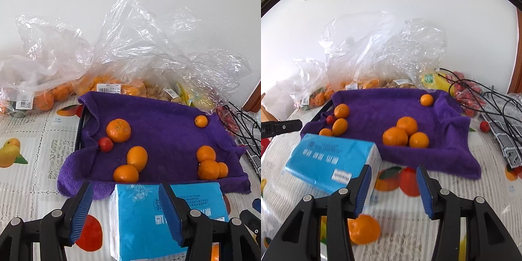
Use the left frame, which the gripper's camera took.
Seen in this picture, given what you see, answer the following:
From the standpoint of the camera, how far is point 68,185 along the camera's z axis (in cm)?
17.0

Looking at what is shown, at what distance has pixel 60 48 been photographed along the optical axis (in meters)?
0.179

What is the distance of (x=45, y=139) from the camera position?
9.24 inches

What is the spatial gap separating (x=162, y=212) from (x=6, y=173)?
9.51 inches

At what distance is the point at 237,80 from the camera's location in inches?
8.30

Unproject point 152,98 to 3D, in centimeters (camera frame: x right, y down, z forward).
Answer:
(5.1, -7.6, 34.2)

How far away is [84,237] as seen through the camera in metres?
0.144

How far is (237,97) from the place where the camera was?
0.529 meters

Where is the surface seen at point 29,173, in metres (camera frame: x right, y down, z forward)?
(-0.157, 0.064, 0.184)

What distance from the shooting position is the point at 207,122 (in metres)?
0.346

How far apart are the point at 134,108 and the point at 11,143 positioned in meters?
0.271

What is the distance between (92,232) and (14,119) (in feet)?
0.926

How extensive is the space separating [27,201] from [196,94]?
0.383 m

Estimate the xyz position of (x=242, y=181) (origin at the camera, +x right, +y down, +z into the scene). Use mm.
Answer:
(229, 95, 222)

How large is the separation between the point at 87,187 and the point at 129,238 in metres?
0.068

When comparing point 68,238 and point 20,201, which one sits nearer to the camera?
point 68,238

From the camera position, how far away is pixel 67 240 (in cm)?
5.4

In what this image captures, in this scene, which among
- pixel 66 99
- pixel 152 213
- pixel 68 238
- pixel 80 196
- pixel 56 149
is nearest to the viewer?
pixel 68 238

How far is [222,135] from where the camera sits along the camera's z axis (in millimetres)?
310

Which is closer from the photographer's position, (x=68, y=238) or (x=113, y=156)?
(x=68, y=238)

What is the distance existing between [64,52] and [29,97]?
4.64 inches

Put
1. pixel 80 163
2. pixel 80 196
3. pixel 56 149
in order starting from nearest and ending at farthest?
pixel 80 196 → pixel 80 163 → pixel 56 149
